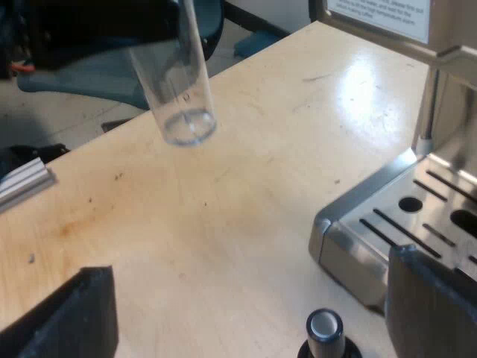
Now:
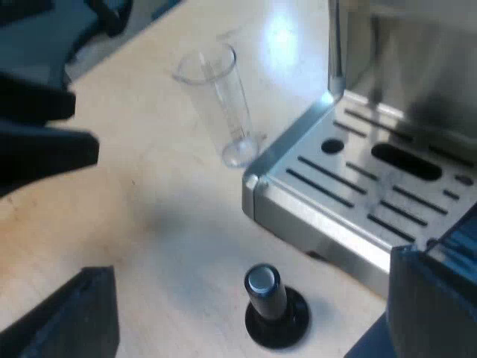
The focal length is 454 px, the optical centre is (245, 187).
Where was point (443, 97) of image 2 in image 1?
out of view
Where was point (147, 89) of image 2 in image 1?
[230, 118]
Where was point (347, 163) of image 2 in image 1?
[424, 224]
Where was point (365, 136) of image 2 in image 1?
[445, 200]
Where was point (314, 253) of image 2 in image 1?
[376, 308]
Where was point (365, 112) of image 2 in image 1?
[447, 176]
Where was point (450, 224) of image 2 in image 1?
out of view
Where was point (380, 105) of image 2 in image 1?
[462, 171]
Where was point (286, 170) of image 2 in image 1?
[360, 220]
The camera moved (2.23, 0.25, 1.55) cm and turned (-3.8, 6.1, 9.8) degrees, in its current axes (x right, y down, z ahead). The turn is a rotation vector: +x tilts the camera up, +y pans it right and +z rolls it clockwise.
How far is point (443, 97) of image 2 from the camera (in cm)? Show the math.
Match in image 1: out of view, so can't triangulate
Estimated depth ≈ 33.9 cm
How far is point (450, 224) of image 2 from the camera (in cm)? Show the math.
Match in image 1: out of view, so can't triangulate
Estimated depth ≈ 31.2 cm
